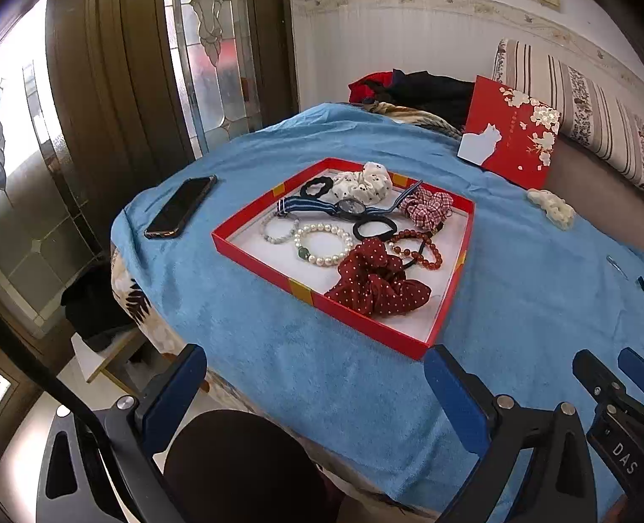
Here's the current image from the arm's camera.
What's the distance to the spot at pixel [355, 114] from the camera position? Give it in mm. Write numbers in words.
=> Six hundred fifty-nine millimetres.
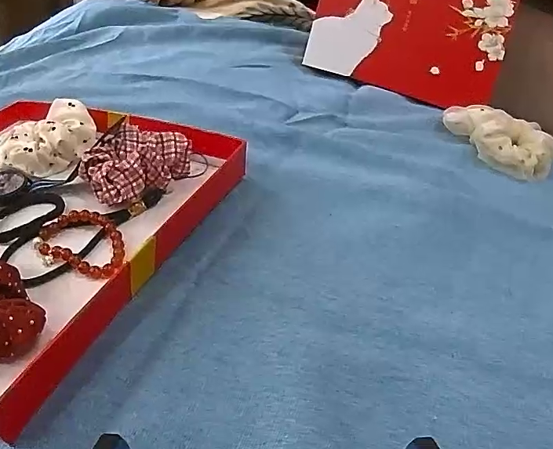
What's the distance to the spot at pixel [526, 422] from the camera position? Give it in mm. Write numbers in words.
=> Two hundred twenty-three millimetres.
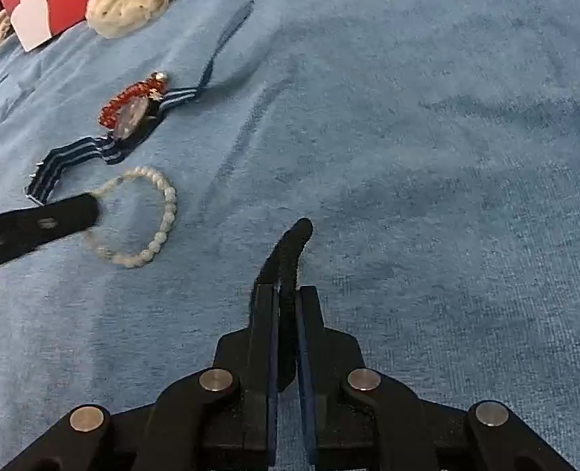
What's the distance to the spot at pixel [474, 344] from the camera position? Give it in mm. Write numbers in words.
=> One hundred twenty-one millimetres.
